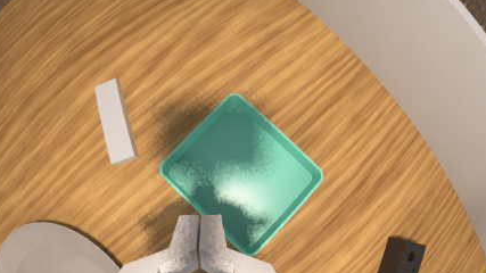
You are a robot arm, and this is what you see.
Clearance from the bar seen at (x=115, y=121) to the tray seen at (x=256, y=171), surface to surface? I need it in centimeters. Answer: approximately 3.8 centimeters
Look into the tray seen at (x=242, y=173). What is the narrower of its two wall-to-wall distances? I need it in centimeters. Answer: approximately 11.7 centimeters
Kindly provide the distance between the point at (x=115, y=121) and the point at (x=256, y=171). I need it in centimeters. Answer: approximately 18.0 centimeters
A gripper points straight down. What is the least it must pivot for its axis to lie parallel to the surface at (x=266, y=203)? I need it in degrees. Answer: approximately 90 degrees
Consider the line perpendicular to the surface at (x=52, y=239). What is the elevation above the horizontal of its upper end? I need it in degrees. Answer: approximately 63 degrees
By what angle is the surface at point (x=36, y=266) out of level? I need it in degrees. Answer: approximately 0 degrees
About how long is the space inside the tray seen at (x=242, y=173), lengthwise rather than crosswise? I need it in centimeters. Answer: approximately 13.4 centimeters
